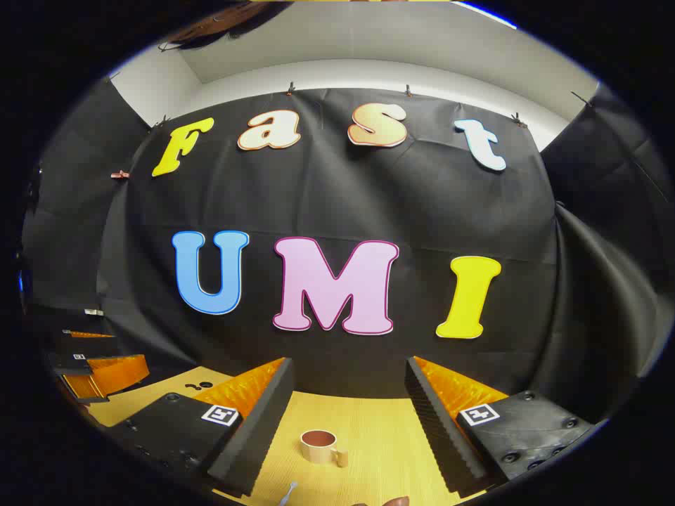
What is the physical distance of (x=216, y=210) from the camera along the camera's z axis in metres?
0.662

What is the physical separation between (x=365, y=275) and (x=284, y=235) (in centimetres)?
26.7

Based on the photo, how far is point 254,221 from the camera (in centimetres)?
65.0

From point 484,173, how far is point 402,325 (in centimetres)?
63.0

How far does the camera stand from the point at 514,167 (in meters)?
0.594

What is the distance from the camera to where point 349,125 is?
2.182 ft

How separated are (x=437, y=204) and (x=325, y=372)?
0.679m

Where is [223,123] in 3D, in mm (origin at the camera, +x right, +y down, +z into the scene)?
(-479, -613, 699)

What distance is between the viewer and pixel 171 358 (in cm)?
65.2

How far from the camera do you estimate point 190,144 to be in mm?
693

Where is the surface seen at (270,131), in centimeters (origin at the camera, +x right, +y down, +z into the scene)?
(-24.9, -50.1, 68.5)

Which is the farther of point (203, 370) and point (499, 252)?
point (203, 370)

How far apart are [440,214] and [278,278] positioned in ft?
1.700

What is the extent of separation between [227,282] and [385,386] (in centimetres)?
63.0

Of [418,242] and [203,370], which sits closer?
[418,242]

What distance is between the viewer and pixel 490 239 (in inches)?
22.91

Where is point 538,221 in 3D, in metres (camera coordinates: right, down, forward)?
(0.720, -0.141, 0.563)

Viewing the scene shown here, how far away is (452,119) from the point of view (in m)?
0.641

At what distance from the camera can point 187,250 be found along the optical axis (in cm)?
64.8

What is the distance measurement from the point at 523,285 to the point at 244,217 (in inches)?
37.11
